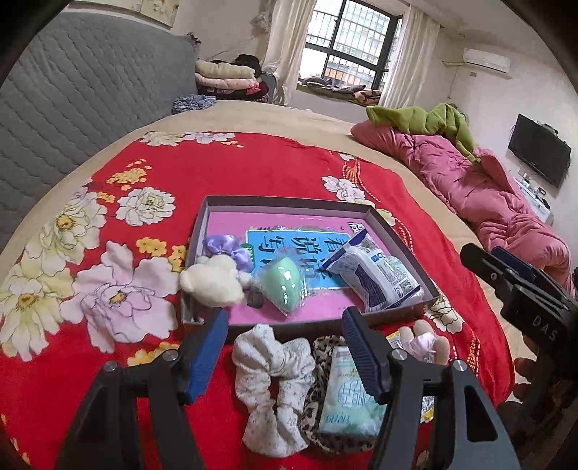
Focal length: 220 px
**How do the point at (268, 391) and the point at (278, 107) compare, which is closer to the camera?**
The point at (268, 391).

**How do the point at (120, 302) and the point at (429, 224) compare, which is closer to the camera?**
The point at (120, 302).

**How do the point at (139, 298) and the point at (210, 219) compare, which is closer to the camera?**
The point at (139, 298).

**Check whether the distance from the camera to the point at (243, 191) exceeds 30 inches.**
No.

